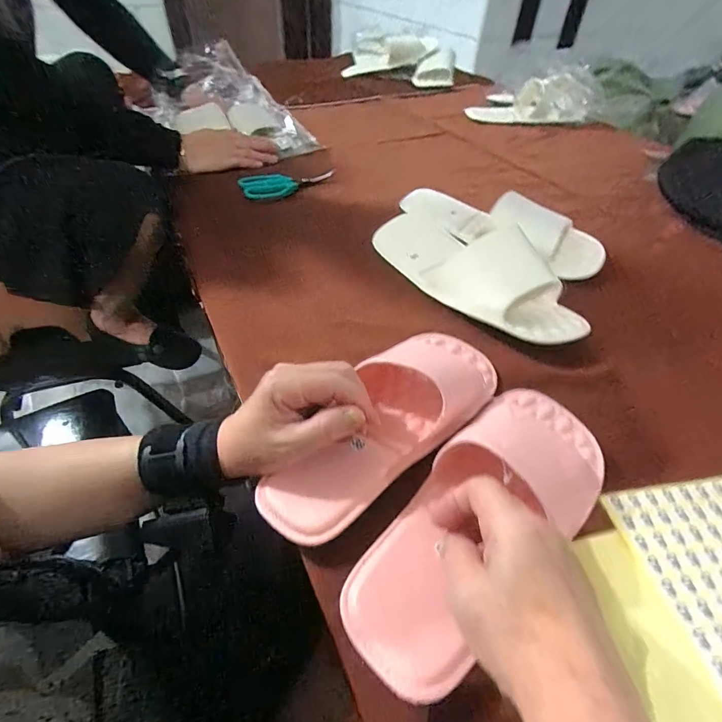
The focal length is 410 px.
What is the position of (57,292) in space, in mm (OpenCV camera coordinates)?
(-585, -131, 774)

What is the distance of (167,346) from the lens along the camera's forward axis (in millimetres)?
921

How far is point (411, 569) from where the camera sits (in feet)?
0.80

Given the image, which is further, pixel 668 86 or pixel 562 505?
pixel 668 86

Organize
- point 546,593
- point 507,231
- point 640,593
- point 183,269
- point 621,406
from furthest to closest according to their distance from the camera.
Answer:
point 183,269
point 507,231
point 621,406
point 640,593
point 546,593

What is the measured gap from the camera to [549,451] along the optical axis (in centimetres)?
28.9

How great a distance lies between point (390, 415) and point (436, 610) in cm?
14.0

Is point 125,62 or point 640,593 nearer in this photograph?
point 640,593

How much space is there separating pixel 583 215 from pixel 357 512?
588 millimetres

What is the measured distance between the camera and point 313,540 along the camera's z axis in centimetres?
25.6

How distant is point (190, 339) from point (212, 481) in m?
0.67

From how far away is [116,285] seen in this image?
2.612 feet

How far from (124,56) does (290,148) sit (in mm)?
502

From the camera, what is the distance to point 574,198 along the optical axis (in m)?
0.66

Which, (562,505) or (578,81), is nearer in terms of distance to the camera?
(562,505)

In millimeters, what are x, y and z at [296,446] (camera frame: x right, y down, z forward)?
(-43, 57, 266)

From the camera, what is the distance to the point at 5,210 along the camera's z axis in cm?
65.0

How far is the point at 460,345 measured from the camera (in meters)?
0.39

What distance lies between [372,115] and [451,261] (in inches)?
28.45

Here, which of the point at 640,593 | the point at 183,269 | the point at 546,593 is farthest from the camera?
the point at 183,269

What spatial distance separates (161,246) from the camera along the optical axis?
703 millimetres

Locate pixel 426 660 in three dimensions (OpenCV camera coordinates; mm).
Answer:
(35, 158, 212)

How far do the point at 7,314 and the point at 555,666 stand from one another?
1043 millimetres
